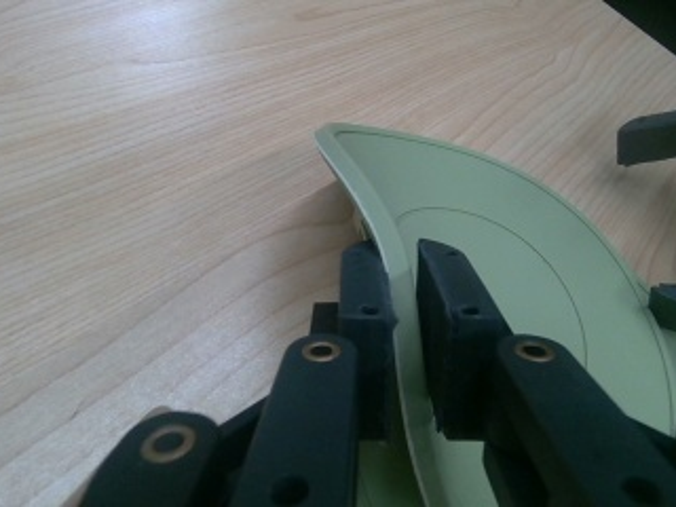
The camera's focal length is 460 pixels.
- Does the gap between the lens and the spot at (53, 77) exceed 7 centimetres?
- yes
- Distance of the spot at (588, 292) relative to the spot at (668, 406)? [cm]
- 4.7 centimetres
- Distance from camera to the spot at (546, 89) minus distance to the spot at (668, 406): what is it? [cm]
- 11.1 centimetres
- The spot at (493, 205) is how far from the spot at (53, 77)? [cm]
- 17.6 centimetres
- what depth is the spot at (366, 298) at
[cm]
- 8.3 centimetres
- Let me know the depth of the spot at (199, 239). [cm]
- 15.7 centimetres
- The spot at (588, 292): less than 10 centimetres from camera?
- no
